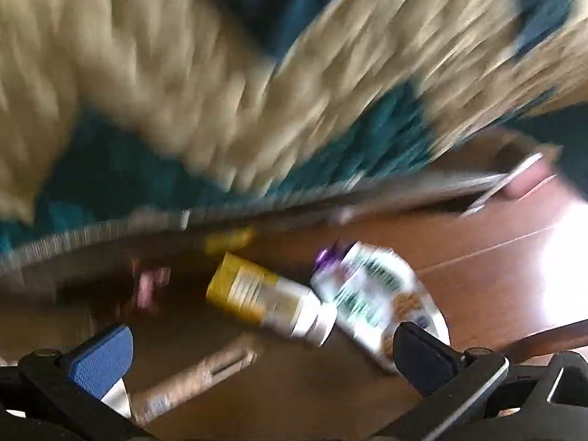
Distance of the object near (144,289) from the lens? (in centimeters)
42.1 centimetres
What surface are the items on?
They are on a brown, wood-like surface.
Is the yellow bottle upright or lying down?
lying down
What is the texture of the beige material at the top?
fluffy, fleece-like
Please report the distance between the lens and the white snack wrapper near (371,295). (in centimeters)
43.5 centimetres
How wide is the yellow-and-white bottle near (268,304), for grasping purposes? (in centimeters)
5.7 centimetres
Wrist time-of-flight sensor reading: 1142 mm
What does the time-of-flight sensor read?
The time-of-flight sensor reads 1142 mm.
